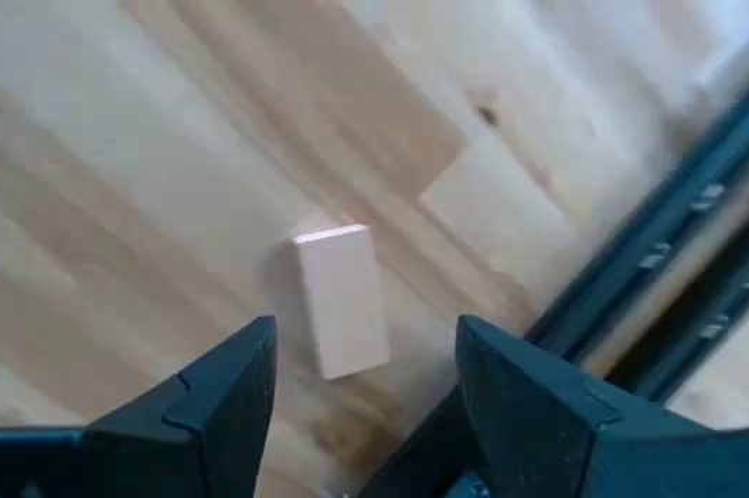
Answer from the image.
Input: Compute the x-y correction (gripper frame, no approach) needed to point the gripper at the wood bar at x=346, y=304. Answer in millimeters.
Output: 4 millimeters to the left; 31 millimeters down
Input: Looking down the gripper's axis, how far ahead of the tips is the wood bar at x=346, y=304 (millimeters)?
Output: About 78 millimeters
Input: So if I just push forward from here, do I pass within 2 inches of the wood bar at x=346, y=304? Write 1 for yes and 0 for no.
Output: 1
